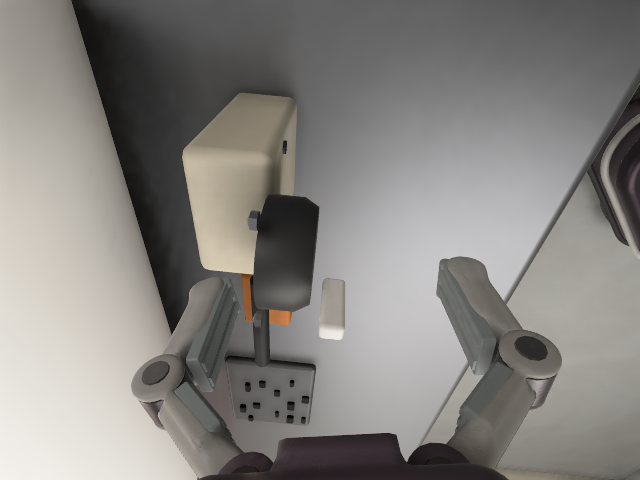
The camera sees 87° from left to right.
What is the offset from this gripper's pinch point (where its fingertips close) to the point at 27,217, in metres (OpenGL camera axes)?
(-0.127, 0.025, -0.023)

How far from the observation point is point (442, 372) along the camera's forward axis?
441 mm

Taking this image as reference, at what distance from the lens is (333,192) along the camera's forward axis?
29.2 cm

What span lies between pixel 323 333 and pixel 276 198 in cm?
6.3

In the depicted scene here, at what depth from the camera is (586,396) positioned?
182.5cm

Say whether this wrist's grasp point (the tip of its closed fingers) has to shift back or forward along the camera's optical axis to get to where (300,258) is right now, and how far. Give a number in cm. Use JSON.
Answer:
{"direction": "forward", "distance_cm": 2.1}

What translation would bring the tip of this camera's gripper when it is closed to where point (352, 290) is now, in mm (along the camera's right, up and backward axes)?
(30, -39, -243)

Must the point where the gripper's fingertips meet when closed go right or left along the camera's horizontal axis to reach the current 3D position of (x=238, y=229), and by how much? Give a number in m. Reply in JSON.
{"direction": "left", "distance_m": 0.050}

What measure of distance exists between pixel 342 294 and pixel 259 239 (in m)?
0.041

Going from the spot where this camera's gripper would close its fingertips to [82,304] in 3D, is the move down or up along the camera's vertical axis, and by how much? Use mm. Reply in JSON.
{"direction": "down", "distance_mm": 19}

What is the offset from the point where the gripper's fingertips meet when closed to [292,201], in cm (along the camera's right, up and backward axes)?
(-1.7, 3.2, -3.3)

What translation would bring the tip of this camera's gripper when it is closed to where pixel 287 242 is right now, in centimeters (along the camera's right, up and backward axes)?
(-1.8, 1.4, -2.0)

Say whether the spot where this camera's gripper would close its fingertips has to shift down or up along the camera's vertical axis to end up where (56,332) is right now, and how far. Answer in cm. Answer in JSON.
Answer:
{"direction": "down", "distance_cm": 3.1}

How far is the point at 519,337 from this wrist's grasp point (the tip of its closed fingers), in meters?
0.058

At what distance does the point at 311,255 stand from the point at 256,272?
0.078ft

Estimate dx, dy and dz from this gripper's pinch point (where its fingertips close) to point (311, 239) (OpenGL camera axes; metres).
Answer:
(-0.009, 0.015, -0.024)

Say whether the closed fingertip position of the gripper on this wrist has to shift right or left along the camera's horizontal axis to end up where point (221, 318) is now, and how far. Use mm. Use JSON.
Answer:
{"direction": "left", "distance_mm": 36}

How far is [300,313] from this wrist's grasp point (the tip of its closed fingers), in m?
0.280

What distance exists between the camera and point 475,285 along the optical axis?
0.099 meters

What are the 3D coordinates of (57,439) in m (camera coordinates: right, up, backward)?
(-0.149, -0.113, -0.192)
